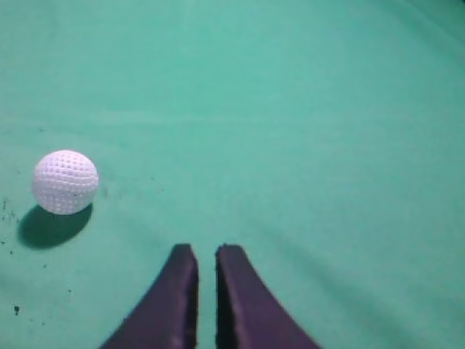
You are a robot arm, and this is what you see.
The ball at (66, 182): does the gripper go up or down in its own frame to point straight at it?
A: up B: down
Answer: B
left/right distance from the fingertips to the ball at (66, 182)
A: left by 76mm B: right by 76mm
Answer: A
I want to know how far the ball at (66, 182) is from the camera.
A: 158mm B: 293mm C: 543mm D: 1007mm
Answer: B
